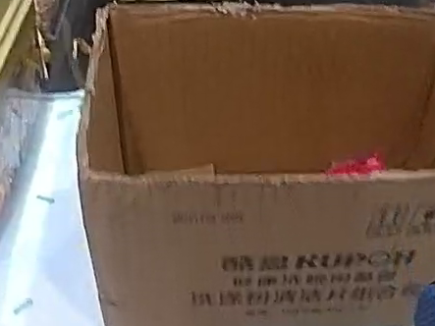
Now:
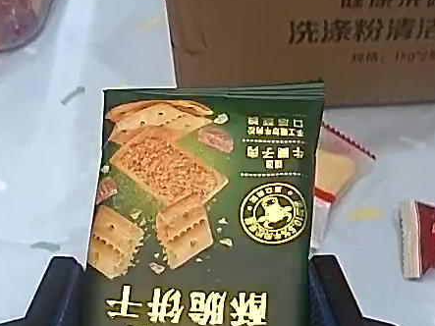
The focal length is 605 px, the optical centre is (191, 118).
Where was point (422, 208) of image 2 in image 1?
out of view
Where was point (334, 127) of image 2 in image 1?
out of view
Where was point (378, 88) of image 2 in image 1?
out of view
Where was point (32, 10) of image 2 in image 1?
out of view
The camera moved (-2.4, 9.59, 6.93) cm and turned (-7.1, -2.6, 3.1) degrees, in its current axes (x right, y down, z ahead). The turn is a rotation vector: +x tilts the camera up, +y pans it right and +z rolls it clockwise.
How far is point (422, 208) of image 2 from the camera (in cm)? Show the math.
In image 1: out of view, so can't triangulate
Depth ~ 24.8 cm
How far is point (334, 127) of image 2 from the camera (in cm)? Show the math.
In image 1: out of view, so can't triangulate
Depth ~ 29.4 cm
